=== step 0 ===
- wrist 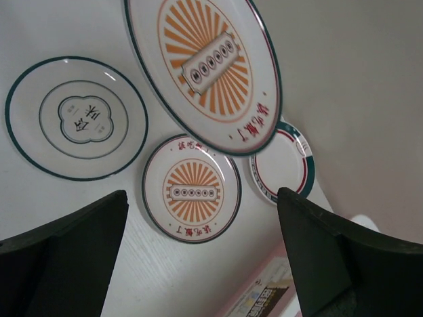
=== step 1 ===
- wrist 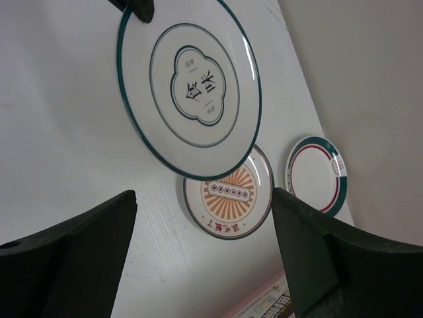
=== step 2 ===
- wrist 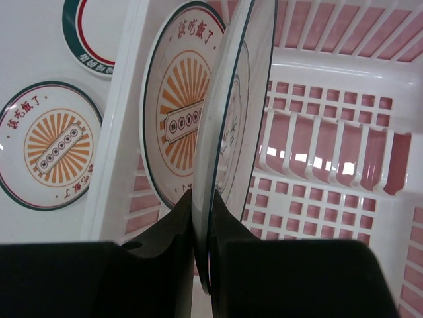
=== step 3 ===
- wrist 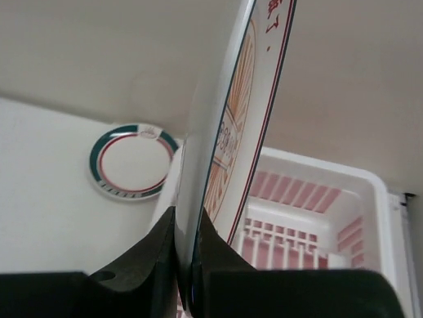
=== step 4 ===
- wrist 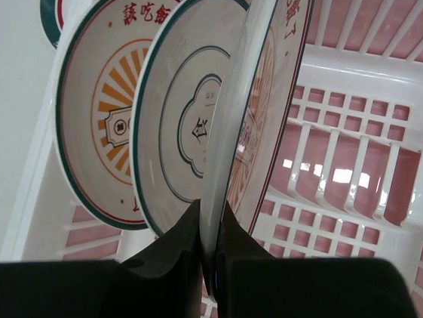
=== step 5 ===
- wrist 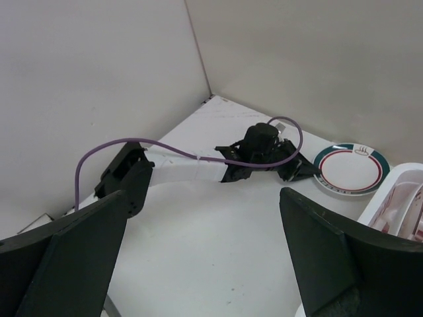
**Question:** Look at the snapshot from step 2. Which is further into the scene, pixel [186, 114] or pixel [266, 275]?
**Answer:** pixel [186, 114]

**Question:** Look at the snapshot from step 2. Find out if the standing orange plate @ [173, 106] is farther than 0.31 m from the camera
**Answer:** no

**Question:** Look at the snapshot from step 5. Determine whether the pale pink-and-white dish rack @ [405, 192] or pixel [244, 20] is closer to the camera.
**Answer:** the pale pink-and-white dish rack @ [405, 192]

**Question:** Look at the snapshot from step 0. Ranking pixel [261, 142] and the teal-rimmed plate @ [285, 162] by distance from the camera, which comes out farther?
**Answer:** the teal-rimmed plate @ [285, 162]

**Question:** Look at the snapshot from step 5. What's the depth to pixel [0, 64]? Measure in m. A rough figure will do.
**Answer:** approx. 0.57 m

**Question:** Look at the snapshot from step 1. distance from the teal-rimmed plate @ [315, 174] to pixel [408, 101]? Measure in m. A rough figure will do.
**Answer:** approx. 0.21 m

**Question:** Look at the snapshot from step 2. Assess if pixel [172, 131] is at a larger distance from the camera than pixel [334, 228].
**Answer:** no

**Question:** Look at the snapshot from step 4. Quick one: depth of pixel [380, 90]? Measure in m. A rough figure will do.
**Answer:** approx. 0.28 m

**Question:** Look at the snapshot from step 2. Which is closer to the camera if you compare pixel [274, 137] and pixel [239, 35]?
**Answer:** pixel [239, 35]

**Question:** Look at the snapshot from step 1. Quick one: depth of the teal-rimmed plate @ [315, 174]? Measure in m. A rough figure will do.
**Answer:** approx. 0.55 m

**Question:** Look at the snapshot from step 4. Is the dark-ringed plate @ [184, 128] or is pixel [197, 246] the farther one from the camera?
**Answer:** the dark-ringed plate @ [184, 128]

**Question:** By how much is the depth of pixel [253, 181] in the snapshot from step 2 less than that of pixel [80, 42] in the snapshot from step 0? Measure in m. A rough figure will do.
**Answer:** 0.09 m

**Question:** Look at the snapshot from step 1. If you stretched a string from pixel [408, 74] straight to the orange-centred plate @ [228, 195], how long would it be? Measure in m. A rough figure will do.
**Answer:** approx. 0.36 m

